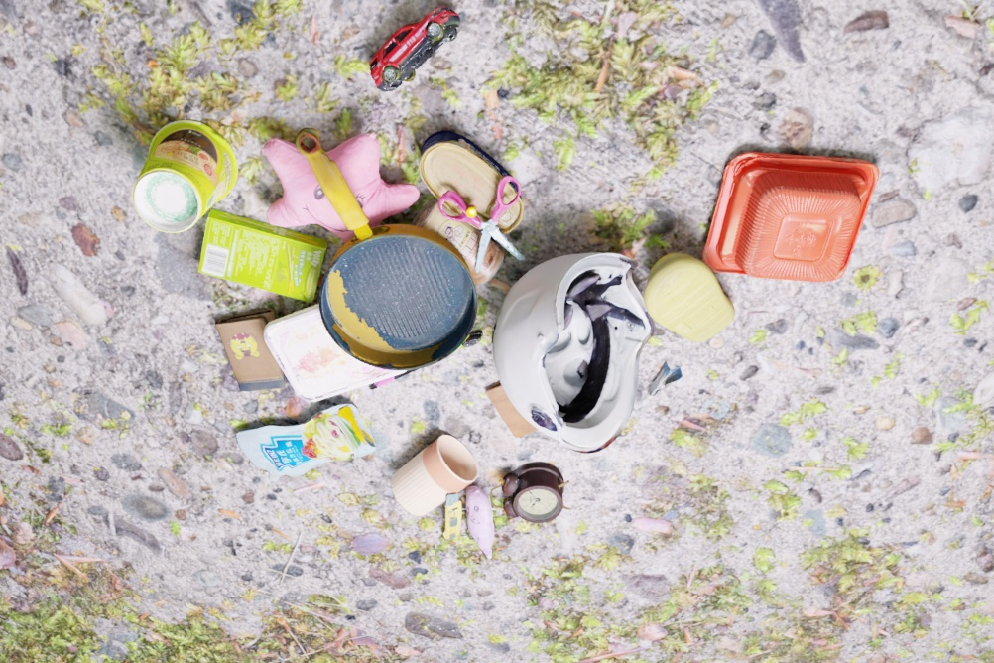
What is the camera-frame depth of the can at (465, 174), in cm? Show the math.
Opposite edges: (420, 153), (521, 204)
Actual size across the line of sight ≈ 13.9 cm
Apparent size = √((521 − 420)² + (204 − 153)²) = 113 px
Focal length ≈ 910 px
Distance = focal length × actual size ÷ apparent size = 910 × 13.9 ÷ 113 = 111.9 cm
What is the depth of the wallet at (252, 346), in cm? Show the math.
Opposite edges: (243, 315), (255, 390)
Actual size across the line of sight ≈ 10.7 cm
Apparent size = √((255 − 243)² + (390 − 315)²) = 76 px
Distance = focal length × actual size ÷ apparent size = 910 × 10.7 ÷ 76 = 128.1 cm
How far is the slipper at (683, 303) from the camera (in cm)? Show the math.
Opposite edges: (654, 264), (721, 331)
Actual size across the line of sight ≈ 12.2 cm
Apparent size = √((721 − 654)² + (331 − 264)²) = 95 px
Distance = focal length × actual size ÷ apparent size = 910 × 12.2 ÷ 95 = 116.9 cm
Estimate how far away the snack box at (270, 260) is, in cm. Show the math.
Opposite edges: (202, 240), (321, 272)
Actual size across the line of sight ≈ 16.1 cm
Apparent size = √((321 − 202)² + (272 − 240)²) = 123 px
Distance = focal length × actual size ÷ apparent size = 910 × 16.1 ÷ 123 = 119.1 cm
